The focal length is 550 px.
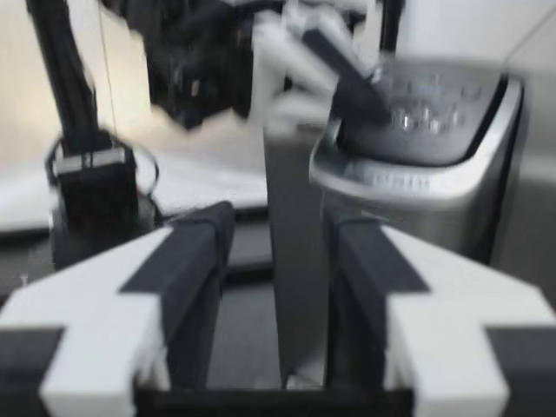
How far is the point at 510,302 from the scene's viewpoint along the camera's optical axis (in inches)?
2.68

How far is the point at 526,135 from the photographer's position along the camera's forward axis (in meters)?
0.36

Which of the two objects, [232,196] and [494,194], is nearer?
[494,194]

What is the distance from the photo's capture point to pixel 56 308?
0.07 m

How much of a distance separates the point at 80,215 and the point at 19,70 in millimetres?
412

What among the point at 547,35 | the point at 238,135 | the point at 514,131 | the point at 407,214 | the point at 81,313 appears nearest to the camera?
the point at 81,313

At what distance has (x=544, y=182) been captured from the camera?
0.35 m

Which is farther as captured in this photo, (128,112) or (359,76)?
(128,112)

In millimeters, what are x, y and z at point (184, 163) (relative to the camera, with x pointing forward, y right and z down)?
(1016, -167, -97)

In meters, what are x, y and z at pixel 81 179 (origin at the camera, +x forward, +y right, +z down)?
(0.589, -0.207, -0.040)

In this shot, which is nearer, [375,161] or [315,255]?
[375,161]

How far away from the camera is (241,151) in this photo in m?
0.98

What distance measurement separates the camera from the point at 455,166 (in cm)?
29.8

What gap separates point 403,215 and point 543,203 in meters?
0.12

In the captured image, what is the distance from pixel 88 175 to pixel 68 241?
8.1 cm

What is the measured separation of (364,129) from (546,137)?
137 mm

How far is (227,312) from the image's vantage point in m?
0.64

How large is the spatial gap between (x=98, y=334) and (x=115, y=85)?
99.6cm

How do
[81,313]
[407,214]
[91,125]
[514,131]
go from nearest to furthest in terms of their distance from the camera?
[81,313] < [407,214] < [514,131] < [91,125]

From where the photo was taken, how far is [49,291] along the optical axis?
72mm

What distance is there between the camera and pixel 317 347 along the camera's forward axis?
1.554 feet

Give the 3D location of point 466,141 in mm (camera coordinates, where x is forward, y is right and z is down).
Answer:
(304, 105, -42)

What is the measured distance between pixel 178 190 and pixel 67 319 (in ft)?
2.84
